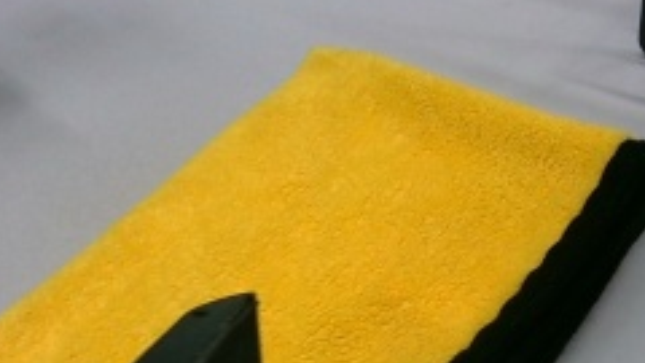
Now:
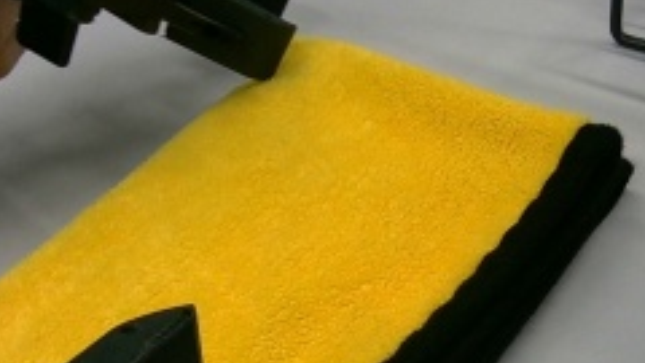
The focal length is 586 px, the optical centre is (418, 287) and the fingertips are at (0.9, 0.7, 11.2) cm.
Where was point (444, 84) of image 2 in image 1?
[478, 98]
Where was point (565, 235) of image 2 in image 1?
[608, 252]
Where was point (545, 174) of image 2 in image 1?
[586, 190]
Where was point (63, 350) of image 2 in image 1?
out of view
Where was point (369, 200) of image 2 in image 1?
[405, 215]
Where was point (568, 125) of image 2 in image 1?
[608, 140]
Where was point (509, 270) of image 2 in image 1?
[554, 288]
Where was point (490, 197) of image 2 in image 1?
[529, 213]
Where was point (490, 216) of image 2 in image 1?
[530, 232]
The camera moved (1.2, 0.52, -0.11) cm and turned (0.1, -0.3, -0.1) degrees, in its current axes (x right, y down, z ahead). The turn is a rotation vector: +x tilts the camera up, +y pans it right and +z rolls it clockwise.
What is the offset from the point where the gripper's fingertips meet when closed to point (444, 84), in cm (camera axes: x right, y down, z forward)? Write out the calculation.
Same point in image 1: (478, 98)
Lens distortion: small
With the camera's turn undone = (478, 98) rotated by (-0.1, 0.3, 0.1) degrees = (481, 99)
Parallax in x = 481 - 444 = 37 px
Pixels from centre = 481 - 418 = 63 px
Depth = (focal length × move right - pixels from centre × move ahead) / parallax = (586 × 1.2 - 63 × (-0.11)) / 37 = (703.2 - (-6.93)) / 37 = 710.13 / 37 = 19.2 cm
Right of the camera = (x - centre x) × depth / focal length = (444 - 418) × 19.2 / 586 = 0.9 cm
Down from the camera = (y - centre y) × depth / focal length = (84 - 287) × 19.2 / 586 = -6.7 cm
From the fingertips = (right, down, depth) - fingertips = (0.9, -6.7, 19.2) - (0.9, 0.7, 11.2) = (0.0, -7.4, 8.0) cm
Would the fingertips close on that exact spot? no
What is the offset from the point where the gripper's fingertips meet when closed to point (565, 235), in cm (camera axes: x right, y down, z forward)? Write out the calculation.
Same point in image 1: (608, 252)
Lens distortion: small
With the camera's turn undone = (608, 252) rotated by (-0.1, 0.3, 0.1) degrees = (611, 253)
Parallax in x = 611 - 565 = 46 px
Pixels from centre = 611 - 418 = 193 px
Depth = (focal length × move right - pixels from centre × move ahead) / parallax = (586 × 1.2 - 193 × (-0.11)) / 46 = (703.2 - (-21.23)) / 46 = 724.43 / 46 = 15.7 cm
Right of the camera = (x - centre x) × depth / focal length = (565 - 418) × 15.7 / 586 = 3.9 cm
Down from the camera = (y - centre y) × depth / focal length = (235 - 287) × 15.7 / 586 = -1.4 cm
From the fingertips = (right, down, depth) - fingertips = (3.9, -1.4, 15.7) - (0.9, 0.7, 11.2) = (3.0, -2.1, 4.5) cm
Would the fingertips close on that exact spot? no
